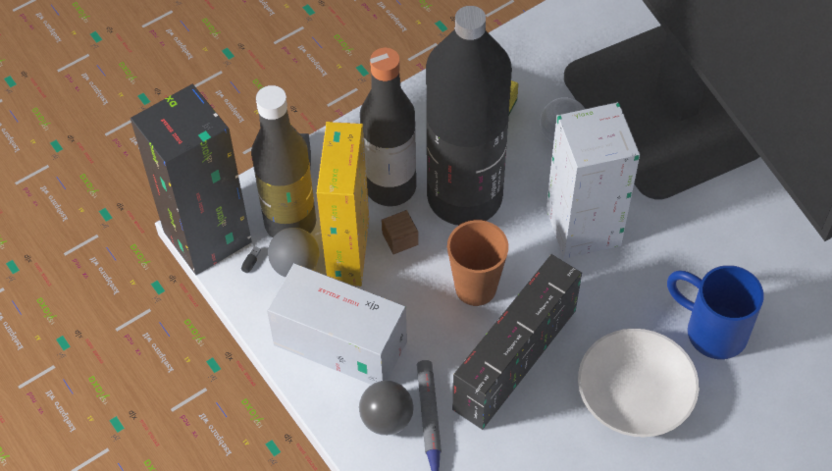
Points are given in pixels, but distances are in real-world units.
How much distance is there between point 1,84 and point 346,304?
140.1 cm

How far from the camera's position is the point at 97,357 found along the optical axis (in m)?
2.403

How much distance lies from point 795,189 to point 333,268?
0.497 m

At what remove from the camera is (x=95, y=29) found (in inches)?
109.05

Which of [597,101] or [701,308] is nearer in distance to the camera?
[701,308]

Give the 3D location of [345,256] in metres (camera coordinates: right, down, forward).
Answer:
(-0.075, 0.023, 1.584)

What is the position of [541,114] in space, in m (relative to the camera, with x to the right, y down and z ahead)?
(0.149, -0.145, 1.760)

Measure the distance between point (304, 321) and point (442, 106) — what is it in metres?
0.263

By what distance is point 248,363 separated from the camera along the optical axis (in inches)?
94.27

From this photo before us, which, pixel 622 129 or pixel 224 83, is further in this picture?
pixel 224 83

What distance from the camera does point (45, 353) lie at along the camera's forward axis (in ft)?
7.900

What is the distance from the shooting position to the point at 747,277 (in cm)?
154.6

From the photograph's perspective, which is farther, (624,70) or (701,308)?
(624,70)

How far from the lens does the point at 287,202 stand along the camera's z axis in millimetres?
1599

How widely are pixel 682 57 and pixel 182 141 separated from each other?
22.80 inches

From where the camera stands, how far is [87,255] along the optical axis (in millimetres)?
2507

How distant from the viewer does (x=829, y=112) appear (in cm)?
140.2

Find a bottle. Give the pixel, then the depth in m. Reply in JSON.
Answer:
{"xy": [282, 167], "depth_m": 1.546}
